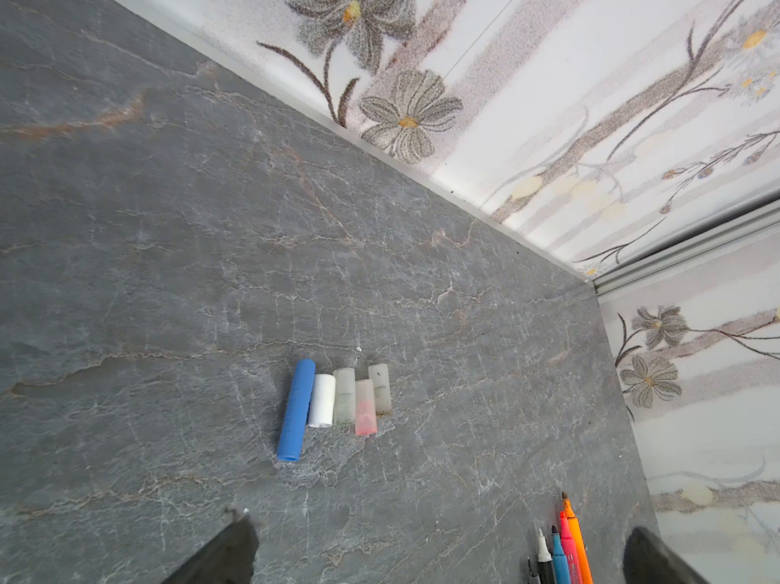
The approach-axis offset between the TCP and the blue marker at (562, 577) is 16.7 centimeters.
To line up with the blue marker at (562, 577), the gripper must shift right.
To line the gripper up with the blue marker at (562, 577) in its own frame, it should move 12.6 centimeters right and 28.8 centimeters down.
